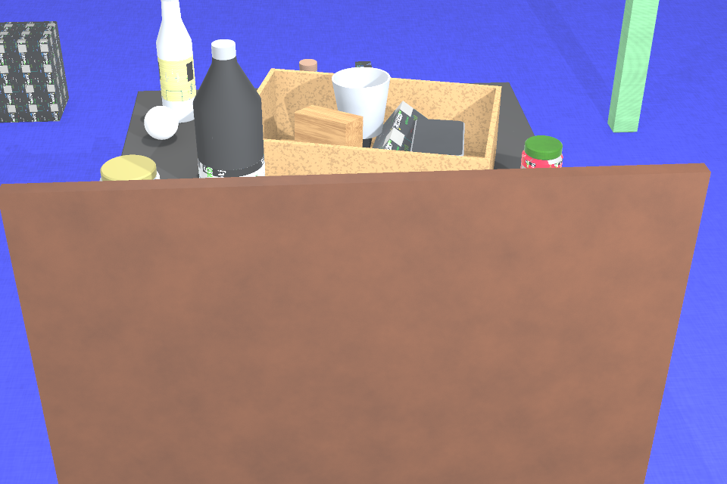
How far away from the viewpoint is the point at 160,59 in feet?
5.733

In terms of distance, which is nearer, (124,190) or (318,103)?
(124,190)

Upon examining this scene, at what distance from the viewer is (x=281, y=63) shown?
3.935 meters

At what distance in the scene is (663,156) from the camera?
10.859 feet

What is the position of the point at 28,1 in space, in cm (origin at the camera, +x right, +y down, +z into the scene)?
(-146.2, -105.2, 449.6)

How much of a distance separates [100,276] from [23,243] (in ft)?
0.273

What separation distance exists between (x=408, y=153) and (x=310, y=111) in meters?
0.210

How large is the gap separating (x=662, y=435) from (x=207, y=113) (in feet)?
4.515

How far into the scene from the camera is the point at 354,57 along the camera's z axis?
157.12 inches

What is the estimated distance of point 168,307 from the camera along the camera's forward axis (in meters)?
1.100

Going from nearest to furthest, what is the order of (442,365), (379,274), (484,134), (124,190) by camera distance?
(124,190) < (379,274) < (442,365) < (484,134)

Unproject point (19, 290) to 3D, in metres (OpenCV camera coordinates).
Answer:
(-0.359, 0.051, 1.074)

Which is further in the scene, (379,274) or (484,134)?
(484,134)

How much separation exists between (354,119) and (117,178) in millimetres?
363

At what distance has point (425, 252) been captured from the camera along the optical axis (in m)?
1.087

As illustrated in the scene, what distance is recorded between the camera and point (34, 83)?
3.411 meters

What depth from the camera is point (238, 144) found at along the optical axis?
1.319 metres
